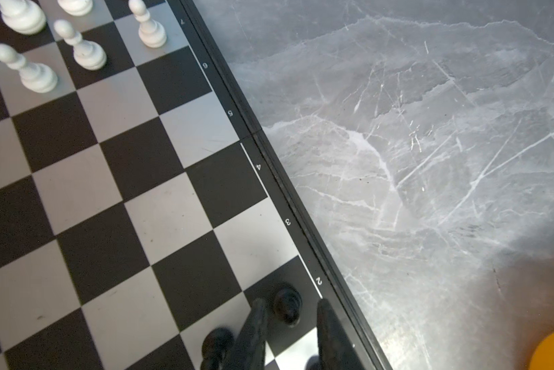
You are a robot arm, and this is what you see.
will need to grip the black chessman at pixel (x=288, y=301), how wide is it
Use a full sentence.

From the image, the width of the black chessman at pixel (x=288, y=301) is estimated at 16 mm.

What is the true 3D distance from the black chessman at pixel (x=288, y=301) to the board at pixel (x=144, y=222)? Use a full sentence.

A straight line from the black chessman at pixel (x=288, y=301) to the board at pixel (x=144, y=222) would be 88 mm long.

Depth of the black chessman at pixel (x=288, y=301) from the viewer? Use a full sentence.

In this image, the depth of the black chessman at pixel (x=288, y=301) is roughly 120 mm.

